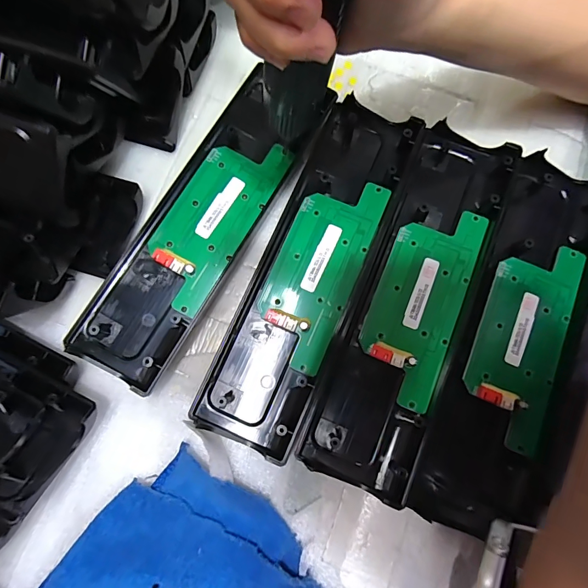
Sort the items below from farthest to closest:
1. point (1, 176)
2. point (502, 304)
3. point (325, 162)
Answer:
1. point (325, 162)
2. point (502, 304)
3. point (1, 176)

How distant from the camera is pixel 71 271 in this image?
0.887 feet

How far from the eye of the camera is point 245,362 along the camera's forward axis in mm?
256

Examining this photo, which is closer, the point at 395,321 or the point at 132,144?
the point at 395,321

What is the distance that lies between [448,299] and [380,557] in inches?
6.34

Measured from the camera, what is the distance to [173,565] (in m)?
0.226

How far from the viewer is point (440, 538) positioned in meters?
0.231

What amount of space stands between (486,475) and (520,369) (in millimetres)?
68

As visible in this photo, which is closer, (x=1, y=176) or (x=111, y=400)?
(x=1, y=176)

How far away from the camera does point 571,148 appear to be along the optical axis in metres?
0.291

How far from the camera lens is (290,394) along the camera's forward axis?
0.821 ft

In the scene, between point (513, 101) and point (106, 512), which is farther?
point (513, 101)

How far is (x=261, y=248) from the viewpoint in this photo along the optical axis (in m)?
0.277

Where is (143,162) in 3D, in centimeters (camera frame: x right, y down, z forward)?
(-11.3, -9.8, 29.2)

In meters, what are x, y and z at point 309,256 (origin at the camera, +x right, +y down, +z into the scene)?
(0.011, -0.025, 0.264)

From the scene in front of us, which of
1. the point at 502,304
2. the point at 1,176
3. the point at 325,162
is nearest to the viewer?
the point at 1,176

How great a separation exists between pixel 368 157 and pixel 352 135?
0.021 metres

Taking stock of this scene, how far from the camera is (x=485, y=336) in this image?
0.249m

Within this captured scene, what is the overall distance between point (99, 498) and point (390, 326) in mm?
210

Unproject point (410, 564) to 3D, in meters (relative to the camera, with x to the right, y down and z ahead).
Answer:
(0.069, 0.159, 0.229)

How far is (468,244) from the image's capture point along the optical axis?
0.261 m

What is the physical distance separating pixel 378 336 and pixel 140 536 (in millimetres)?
186

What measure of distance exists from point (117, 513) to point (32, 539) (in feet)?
0.187
